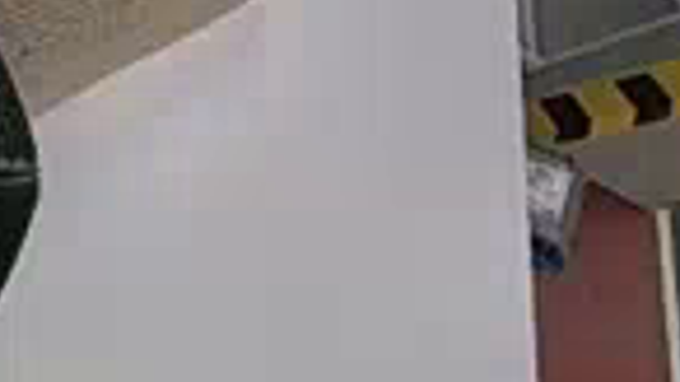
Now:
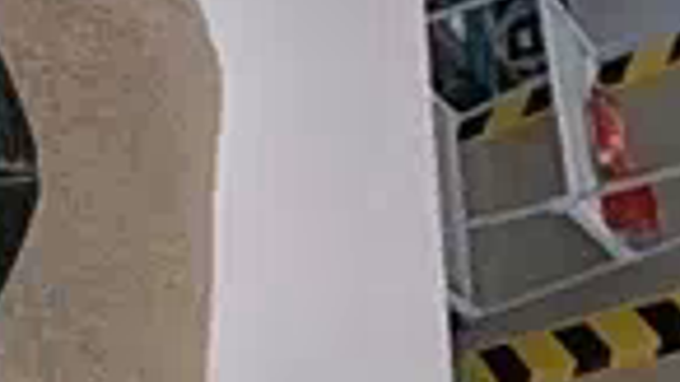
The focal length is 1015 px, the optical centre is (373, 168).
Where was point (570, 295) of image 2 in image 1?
[635, 45]
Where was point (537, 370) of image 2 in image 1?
[598, 118]
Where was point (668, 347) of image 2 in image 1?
out of view
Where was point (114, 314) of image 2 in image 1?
out of view
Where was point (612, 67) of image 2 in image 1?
out of view
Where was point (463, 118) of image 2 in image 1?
out of view
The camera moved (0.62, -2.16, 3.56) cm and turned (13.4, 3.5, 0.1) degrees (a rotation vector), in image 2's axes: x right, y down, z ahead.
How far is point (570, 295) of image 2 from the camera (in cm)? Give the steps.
Same point in image 1: (635, 45)
Lens distortion: small
With the camera's turn undone = (635, 45) rotated by (-13.4, -3.5, -0.1) degrees = (569, 283)
Parallax in y = 283 − 295 = -12 px
Pixels from centre = 283 − 168 = 115 px
Depth = (focal length × move down − pixels from centre × move ahead) ÷ parallax = (1015 × (-2.16) − 115 × 3.56) ÷ (-12) = (-2192.4 − 409.4) ÷ (-12) = -2601.8 ÷ (-12) = 216.8 cm
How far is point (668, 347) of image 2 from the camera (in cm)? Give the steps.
Same point in image 1: out of view, so can't triangulate
Depth ≈ 206.3 cm
